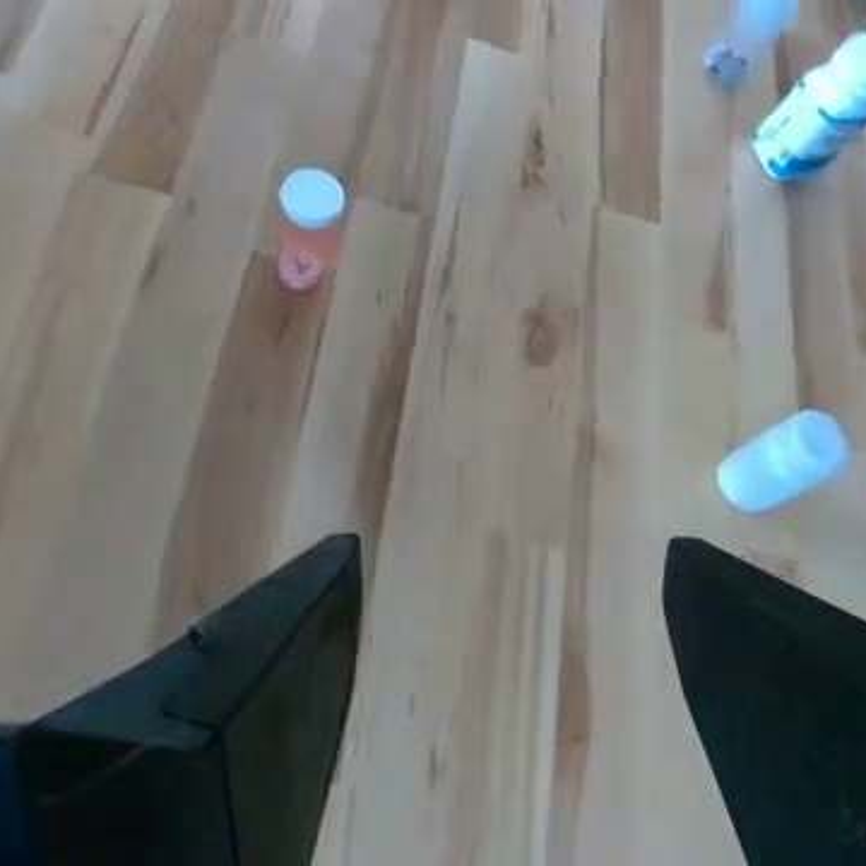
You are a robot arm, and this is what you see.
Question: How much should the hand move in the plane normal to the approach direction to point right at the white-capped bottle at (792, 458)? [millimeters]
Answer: 142 millimeters to the right; 74 millimeters down.

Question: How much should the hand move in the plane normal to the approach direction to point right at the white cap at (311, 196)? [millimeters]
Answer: 73 millimeters to the left; 40 millimeters up.

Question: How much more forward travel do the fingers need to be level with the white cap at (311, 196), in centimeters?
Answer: 24.8 centimeters.

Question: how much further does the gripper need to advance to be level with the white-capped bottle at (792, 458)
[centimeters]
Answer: 23.5 centimeters.

